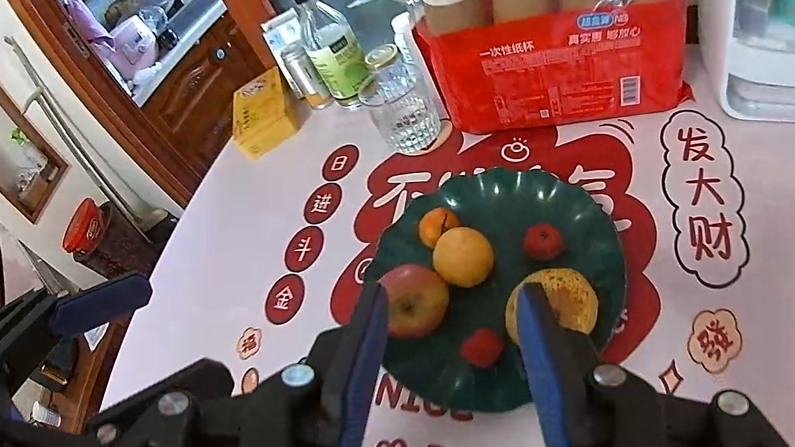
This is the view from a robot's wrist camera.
Query: After trading the spots of the yellow fruit at pixel (463, 252) and the white appliance at pixel (769, 28), which way would the white appliance at pixel (769, 28) have moved in the picture, right or left?
Result: Left.
Query: After releasing the red fruit at pixel (482, 346), which way in the camera image should the wrist move to get to the white appliance at pixel (769, 28), left or right?
Result: Right.
